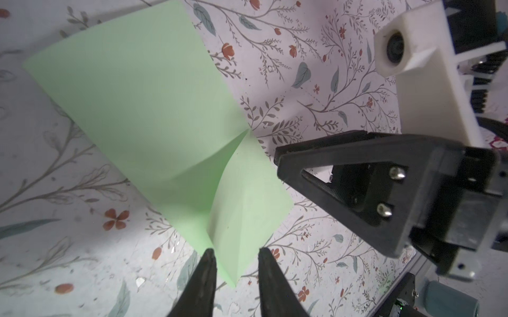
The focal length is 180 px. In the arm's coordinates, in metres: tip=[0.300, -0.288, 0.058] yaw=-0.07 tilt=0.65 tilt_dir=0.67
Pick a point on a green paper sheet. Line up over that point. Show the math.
Green paper sheet: at (133, 78)
Going straight down, the gripper lands at: (202, 222)
Gap right in the picture ≈ -0.045 m
Gap up in the picture ≈ 0.097 m
Picture right, in the arm's axes = (cos(yaw), sin(yaw)) = (cos(-0.07), sin(-0.07)) = (0.998, -0.070)
Picture up, in the arm's axes = (-sin(yaw), cos(yaw)) = (0.070, 0.998)
Move = gap right × picture right + gap up × picture up = -0.045 × (0.998, -0.070) + 0.097 × (0.070, 0.998) = (-0.038, 0.100) m
New position = tip + move = (0.300, -0.288) + (-0.038, 0.100) = (0.262, -0.188) m
Distance to move = √((-0.038)² + 0.100²) = 0.107 m
Lined up before moving (within 0.02 m)? 0.107 ≥ 0.02, so no
